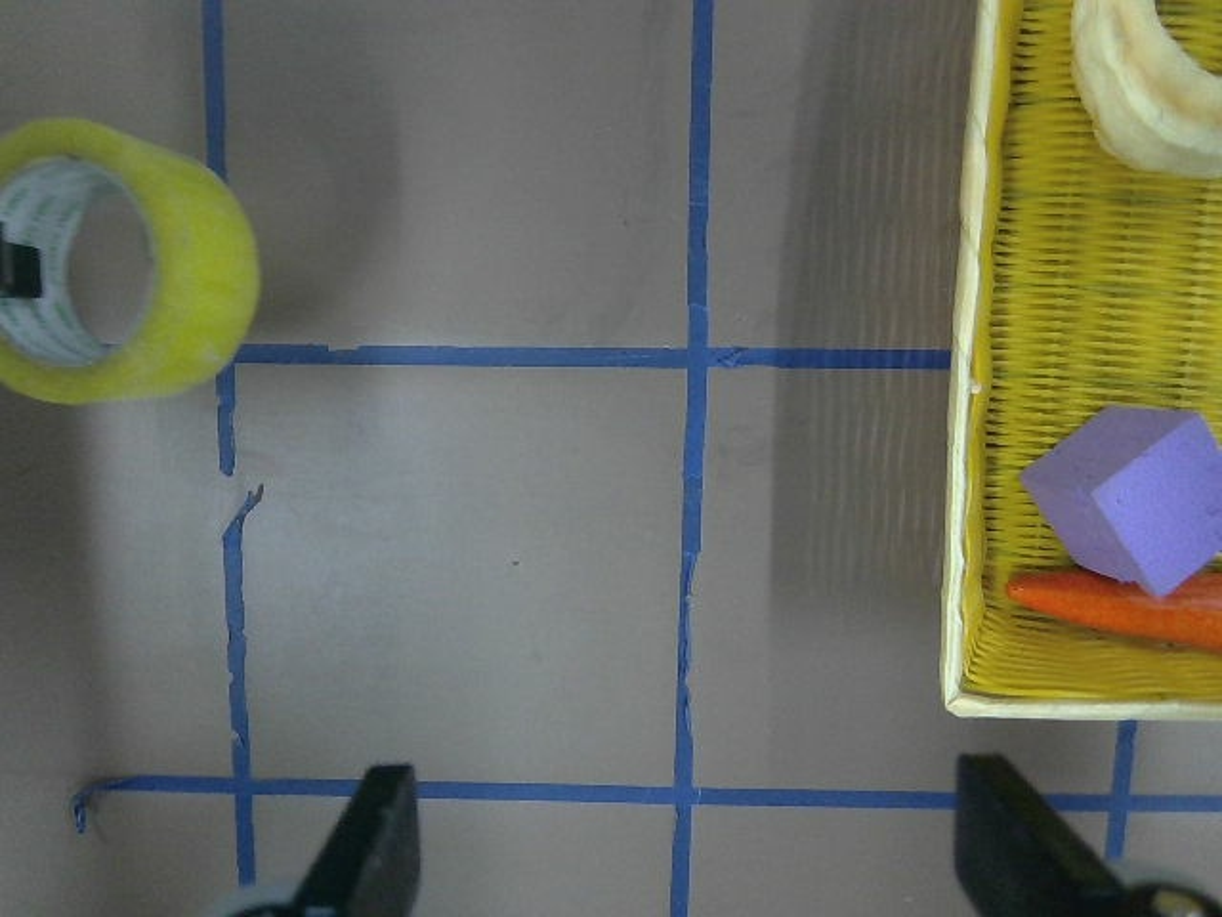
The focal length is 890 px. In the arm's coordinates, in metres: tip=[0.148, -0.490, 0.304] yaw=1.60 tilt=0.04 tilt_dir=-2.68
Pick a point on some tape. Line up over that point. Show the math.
Tape: at (62, 163)
Going straight down, the gripper lands at: (652, 531)
Gap right in the picture ≈ -0.235 m
Gap up in the picture ≈ 0.171 m
Picture right, in the arm's axes = (cos(yaw), sin(yaw)) = (cos(1.60), sin(1.60)) = (-0.029, 1.000)
Picture up, in the arm's axes = (-sin(yaw), cos(yaw)) = (-1.000, -0.029)
Move = gap right * picture right + gap up * picture up = -0.235 * (-0.029, 1.000) + 0.171 * (-1.000, -0.029) = (-0.164, -0.240) m
Target = tip + move = (0.148, -0.490) + (-0.164, -0.240) = (-0.016, -0.730) m
Distance to move = sqrt((-0.164)^2 + (-0.240)^2) = 0.291 m
Already lined up (within 0.02 m)? 0.291 >= 0.02, so no
